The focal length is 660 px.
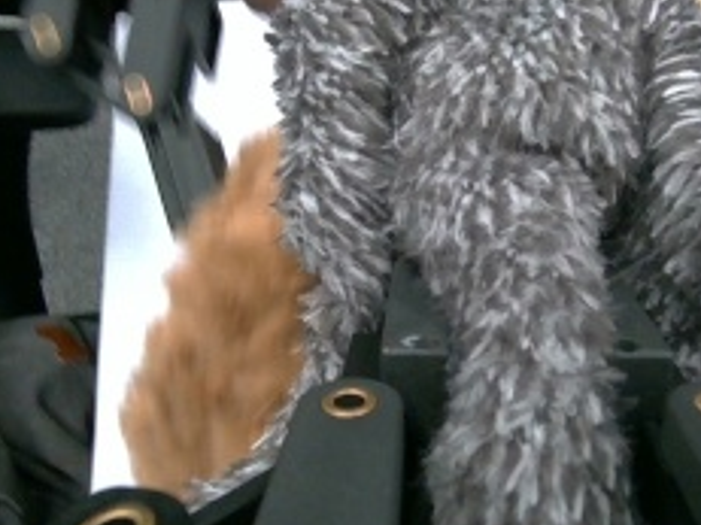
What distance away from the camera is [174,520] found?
63mm

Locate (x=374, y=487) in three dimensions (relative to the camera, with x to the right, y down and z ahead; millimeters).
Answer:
(2, 21, 61)

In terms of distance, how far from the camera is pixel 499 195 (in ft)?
0.268

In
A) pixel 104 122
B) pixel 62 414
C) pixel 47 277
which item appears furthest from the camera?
pixel 104 122

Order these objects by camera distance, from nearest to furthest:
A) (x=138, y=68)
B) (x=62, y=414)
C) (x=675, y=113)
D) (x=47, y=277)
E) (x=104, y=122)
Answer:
(x=675, y=113), (x=138, y=68), (x=62, y=414), (x=47, y=277), (x=104, y=122)

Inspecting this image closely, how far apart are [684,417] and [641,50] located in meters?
0.055

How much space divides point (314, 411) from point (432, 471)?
14 mm

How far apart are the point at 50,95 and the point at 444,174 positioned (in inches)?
17.22

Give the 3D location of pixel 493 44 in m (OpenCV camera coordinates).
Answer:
(0.020, -0.031, 0.092)

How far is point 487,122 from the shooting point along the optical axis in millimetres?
87

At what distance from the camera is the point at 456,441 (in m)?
0.070

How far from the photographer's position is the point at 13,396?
446 mm

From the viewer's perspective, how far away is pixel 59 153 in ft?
4.619

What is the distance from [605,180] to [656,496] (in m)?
0.041

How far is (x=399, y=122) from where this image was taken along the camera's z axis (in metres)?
0.097

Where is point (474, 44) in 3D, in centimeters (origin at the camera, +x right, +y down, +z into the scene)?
(1.8, -3.2, 9.3)

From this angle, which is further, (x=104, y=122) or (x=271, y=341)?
(x=104, y=122)

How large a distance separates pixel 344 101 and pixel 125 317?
12.96 inches

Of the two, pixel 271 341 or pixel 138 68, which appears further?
pixel 138 68

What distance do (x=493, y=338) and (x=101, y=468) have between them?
322 millimetres

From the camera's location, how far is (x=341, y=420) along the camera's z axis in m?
0.071

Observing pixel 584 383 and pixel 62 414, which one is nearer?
pixel 584 383

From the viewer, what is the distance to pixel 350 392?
0.247 ft
